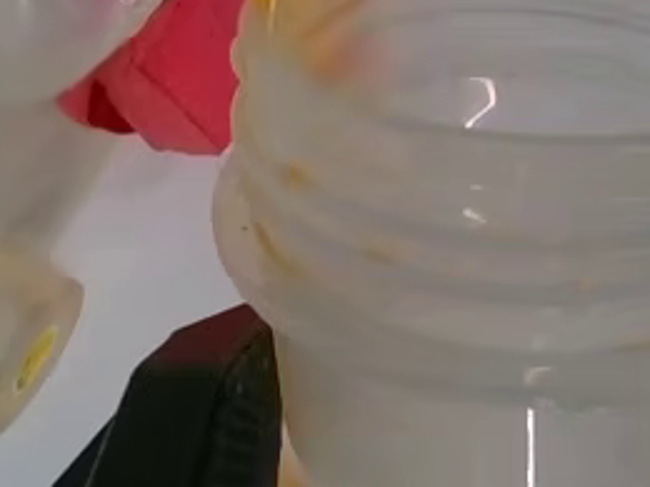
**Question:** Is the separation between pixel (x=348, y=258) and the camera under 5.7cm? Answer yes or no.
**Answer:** No

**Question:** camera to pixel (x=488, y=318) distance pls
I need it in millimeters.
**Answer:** About 73mm

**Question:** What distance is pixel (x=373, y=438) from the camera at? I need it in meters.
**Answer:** About 0.085m

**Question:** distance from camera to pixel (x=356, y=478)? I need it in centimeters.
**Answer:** About 9.3cm

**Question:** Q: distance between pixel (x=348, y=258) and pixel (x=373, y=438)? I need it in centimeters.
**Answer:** About 1.8cm

